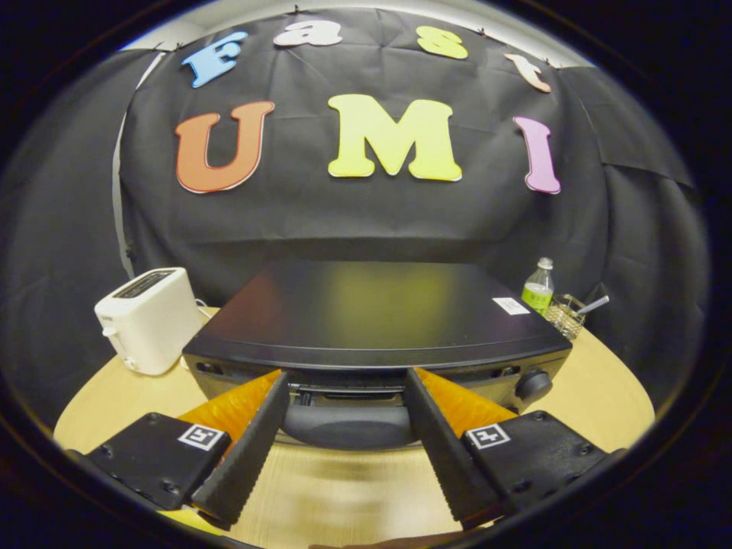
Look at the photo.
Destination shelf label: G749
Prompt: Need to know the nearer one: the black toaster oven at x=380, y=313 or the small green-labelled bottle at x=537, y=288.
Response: black toaster oven

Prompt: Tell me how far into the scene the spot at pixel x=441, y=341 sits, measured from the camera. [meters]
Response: 0.174

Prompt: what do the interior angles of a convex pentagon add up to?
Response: They add up to 540 degrees.

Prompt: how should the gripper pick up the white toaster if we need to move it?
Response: Check that it's unplugged and cool, then hold it firmly by both sides and keep it upright.

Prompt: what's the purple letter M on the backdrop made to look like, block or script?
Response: The M is yellow-green, not purple, and it's a block letter with serifs.

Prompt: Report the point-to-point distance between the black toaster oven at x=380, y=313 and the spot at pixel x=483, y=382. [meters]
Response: 0.113

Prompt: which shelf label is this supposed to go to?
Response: Shelf G749

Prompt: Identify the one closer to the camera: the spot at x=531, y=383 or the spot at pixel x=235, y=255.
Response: spot at x=531, y=383

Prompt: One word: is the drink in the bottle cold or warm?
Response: Unknown

